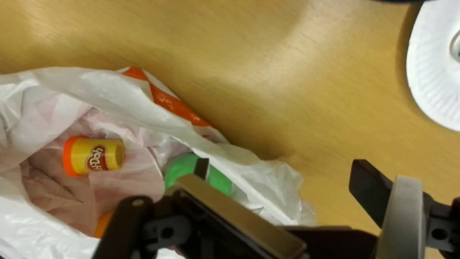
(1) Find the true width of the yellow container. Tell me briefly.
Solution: 4.0 centimeters
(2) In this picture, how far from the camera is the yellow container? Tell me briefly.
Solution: Depth: 31.4 centimeters.
